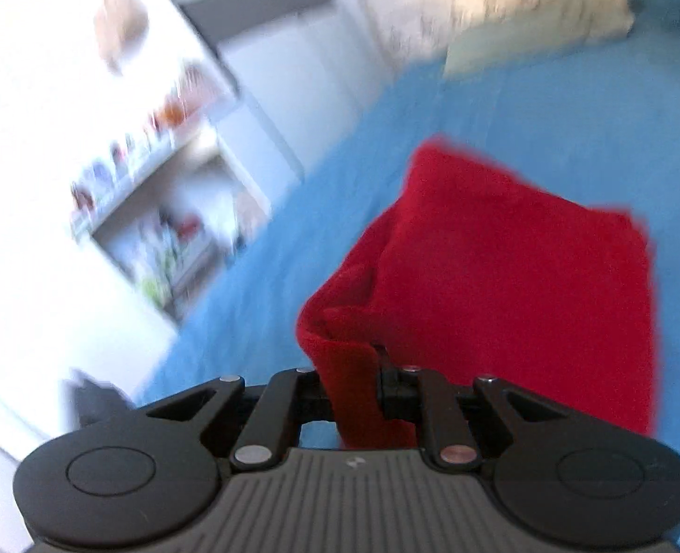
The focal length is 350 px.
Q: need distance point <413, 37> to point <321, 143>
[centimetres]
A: Somewhere around 58.8 centimetres.
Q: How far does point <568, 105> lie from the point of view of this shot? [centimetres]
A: It's roughly 41.8 centimetres from the lens.
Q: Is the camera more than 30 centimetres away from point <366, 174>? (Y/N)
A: Y
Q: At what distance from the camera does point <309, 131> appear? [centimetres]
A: I'd say 125.0 centimetres.
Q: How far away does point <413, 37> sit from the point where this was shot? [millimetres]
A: Estimated at 1137 millimetres.
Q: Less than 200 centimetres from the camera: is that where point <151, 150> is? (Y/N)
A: Y
